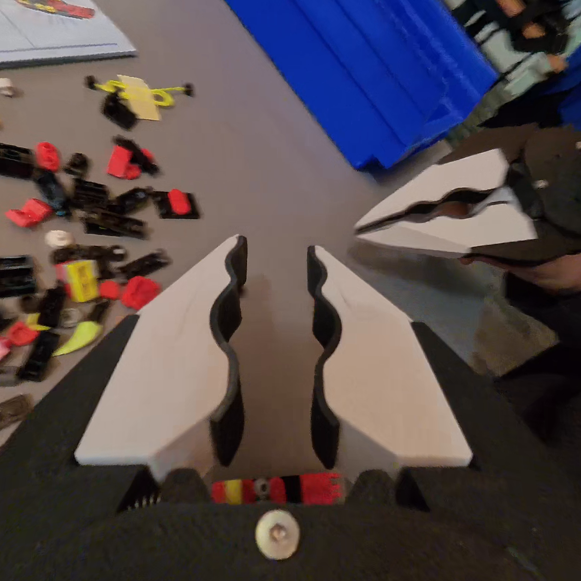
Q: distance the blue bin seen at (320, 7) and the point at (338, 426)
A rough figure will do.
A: 34 centimetres
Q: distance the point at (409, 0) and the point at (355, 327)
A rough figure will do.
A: 49 centimetres
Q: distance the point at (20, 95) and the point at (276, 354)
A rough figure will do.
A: 19 centimetres
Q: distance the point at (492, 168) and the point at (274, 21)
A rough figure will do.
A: 23 centimetres
